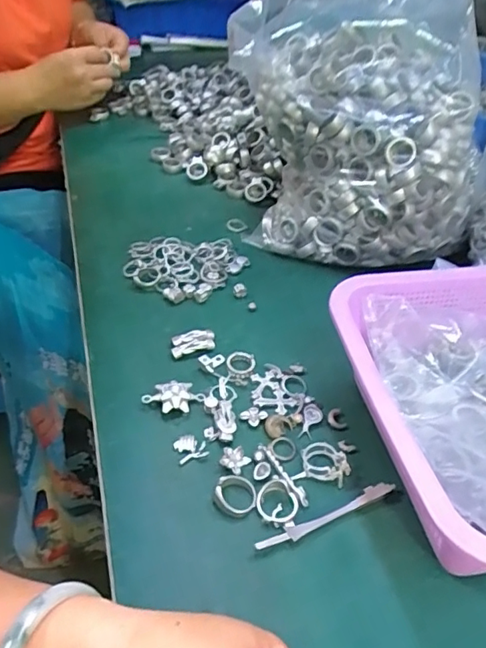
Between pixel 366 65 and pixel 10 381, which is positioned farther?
pixel 10 381

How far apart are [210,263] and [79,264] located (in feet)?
0.43

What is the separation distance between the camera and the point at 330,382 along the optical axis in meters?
0.42

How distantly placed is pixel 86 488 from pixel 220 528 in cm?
60.2

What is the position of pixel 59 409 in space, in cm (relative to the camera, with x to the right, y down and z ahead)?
(-25.7, 12.0, 74.3)

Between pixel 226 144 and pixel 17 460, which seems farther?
pixel 17 460

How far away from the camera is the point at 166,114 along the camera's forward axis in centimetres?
81.0

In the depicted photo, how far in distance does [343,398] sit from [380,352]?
47mm

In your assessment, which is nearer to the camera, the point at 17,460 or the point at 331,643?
the point at 331,643

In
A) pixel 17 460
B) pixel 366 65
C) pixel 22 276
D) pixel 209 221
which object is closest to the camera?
pixel 366 65

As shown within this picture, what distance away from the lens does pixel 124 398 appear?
39.5cm

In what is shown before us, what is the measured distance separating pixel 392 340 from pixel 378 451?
84 millimetres

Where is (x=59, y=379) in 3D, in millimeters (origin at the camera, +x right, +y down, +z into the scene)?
(-245, 74, 708)

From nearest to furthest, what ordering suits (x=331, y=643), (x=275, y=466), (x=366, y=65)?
(x=331, y=643) < (x=275, y=466) < (x=366, y=65)

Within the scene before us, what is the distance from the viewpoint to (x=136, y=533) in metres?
0.32

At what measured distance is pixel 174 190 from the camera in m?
0.65

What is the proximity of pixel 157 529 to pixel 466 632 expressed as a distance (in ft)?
0.60

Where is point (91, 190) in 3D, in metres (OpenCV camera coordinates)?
(-0.183, -0.161, 0.637)

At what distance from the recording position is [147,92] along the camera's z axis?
0.85 metres

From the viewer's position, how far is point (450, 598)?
0.980ft

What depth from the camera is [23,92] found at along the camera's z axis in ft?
2.50

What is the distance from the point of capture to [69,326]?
2.101ft

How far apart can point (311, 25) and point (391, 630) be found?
1.535 ft
